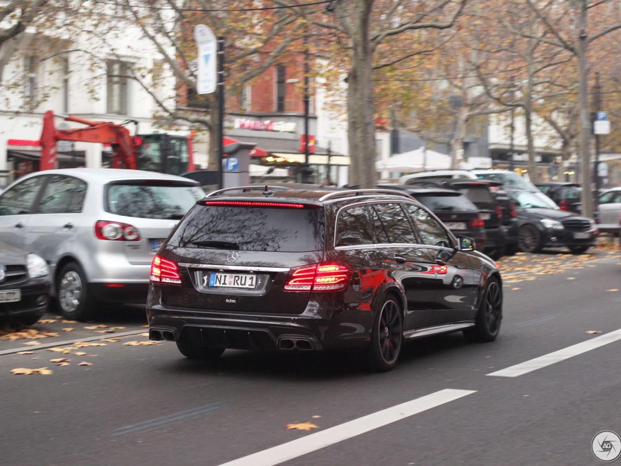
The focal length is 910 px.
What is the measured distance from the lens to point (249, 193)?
7100 millimetres

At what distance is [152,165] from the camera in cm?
3273

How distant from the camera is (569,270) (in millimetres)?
17172

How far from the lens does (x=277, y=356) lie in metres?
7.86

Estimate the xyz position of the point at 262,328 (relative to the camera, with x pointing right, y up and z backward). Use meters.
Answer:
(-0.34, -0.68, -6.49)

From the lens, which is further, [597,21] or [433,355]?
[597,21]

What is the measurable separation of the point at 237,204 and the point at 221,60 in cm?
853

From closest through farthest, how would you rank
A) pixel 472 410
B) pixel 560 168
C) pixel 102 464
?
pixel 102 464 < pixel 472 410 < pixel 560 168

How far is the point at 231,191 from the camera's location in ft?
24.2

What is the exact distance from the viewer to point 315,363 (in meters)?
7.53

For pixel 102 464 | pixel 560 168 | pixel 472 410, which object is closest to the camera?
pixel 102 464

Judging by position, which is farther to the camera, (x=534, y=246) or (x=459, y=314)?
(x=534, y=246)

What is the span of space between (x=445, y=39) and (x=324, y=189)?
32.0 m

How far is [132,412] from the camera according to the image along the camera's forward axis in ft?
18.8

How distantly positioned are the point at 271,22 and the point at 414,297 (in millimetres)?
23201

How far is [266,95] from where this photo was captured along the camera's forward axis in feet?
175

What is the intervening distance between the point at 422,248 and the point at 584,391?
2.01 m

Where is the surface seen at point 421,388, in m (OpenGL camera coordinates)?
(0.80, -1.11, -6.51)

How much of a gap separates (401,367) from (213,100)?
2269 cm

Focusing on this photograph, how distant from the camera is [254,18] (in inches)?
1161

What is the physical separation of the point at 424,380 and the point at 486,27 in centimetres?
3278

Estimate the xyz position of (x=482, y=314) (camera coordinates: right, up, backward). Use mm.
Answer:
(1647, -779, -8667)

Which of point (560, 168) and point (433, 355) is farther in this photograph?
point (560, 168)
